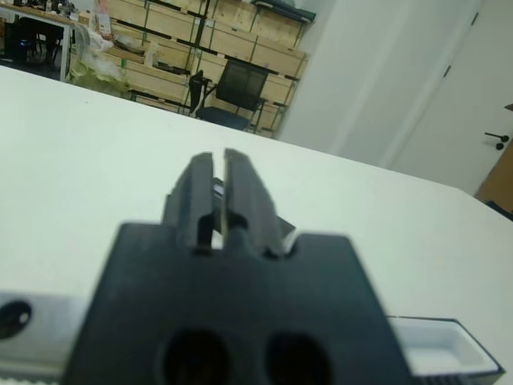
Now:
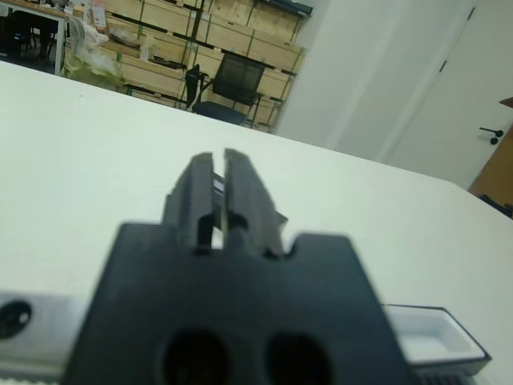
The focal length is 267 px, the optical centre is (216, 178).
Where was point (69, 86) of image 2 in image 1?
[73, 92]
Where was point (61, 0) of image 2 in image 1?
[67, 7]
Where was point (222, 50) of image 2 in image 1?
[225, 56]
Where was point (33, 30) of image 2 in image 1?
[38, 36]
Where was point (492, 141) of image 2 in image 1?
[498, 147]
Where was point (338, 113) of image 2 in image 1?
[342, 118]
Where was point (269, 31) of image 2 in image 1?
[272, 37]
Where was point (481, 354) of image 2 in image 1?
[495, 367]
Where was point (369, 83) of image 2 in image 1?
[373, 88]
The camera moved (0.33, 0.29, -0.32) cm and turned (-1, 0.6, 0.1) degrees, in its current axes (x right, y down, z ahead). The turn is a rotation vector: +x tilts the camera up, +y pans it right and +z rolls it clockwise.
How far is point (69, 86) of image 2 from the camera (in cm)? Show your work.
In image 1: (73, 92)
Lens distortion: small
With the camera's turn undone = (73, 92) rotated by (1, -0.6, -0.1) degrees = (68, 87)
Disparity in x = 68 - 69 = -1 px, too small to triangulate
Depth ~ 56.3 cm
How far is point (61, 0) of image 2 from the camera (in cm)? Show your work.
In image 1: (67, 7)
Lens distortion: small
With the camera's turn undone = (67, 7) rotated by (1, -0.6, -0.1) degrees = (61, 0)
Disparity in x = 61 - 61 = 0 px, too small to triangulate
Depth ~ 318.5 cm
